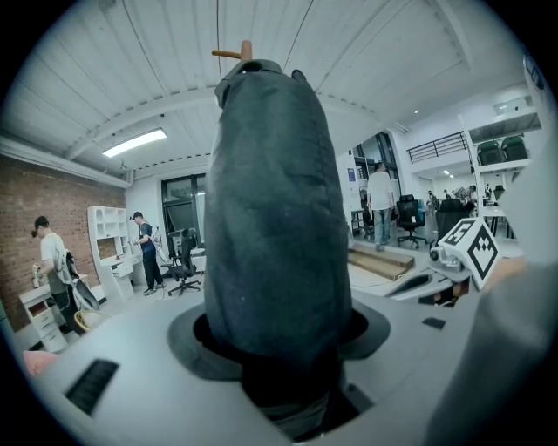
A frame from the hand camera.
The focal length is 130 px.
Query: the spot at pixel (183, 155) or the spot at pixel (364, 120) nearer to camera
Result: The spot at pixel (364, 120)
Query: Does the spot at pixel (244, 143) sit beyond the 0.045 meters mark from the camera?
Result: Yes
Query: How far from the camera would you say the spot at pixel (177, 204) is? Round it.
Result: ~2.8 meters
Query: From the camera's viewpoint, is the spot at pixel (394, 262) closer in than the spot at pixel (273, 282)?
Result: No
